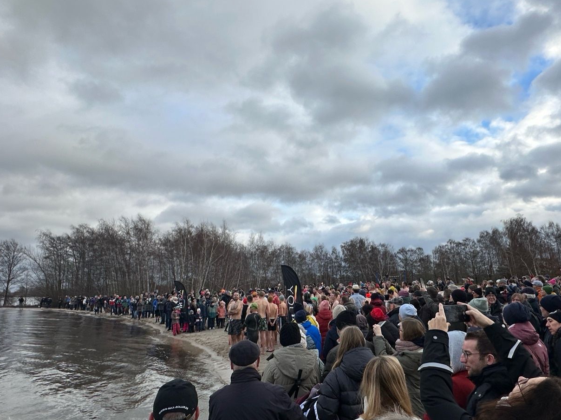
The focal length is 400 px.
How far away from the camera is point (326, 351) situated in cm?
825

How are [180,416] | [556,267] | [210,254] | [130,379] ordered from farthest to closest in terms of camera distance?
1. [210,254]
2. [556,267]
3. [130,379]
4. [180,416]

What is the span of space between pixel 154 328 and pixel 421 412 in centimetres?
2651

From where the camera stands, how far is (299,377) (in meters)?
4.43

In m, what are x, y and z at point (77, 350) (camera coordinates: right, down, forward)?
(-8.81, 6.29, 18.49)

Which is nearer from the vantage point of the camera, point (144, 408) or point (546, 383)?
point (546, 383)

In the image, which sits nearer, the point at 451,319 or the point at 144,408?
the point at 451,319

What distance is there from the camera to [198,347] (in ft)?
59.2

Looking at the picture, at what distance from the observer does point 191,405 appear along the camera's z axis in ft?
7.75

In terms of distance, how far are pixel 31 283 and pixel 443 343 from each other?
93044 millimetres

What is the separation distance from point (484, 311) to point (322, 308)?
17.5ft

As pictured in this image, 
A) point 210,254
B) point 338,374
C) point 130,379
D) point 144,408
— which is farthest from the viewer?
point 210,254

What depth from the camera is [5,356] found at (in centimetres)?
1788

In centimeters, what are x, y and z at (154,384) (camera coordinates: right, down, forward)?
(-332, 475, 1105)

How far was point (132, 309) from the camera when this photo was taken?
38.2 meters

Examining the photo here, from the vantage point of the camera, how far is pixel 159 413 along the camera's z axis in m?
2.34

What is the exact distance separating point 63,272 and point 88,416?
73.1 metres

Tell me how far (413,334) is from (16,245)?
91.3m

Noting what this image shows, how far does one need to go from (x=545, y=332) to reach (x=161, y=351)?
14.8 m

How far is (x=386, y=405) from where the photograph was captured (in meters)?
2.61

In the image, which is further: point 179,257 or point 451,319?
point 179,257

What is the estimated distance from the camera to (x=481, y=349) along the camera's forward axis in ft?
9.45

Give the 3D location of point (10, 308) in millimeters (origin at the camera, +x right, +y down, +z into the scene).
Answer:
(-43733, 16548, 70037)
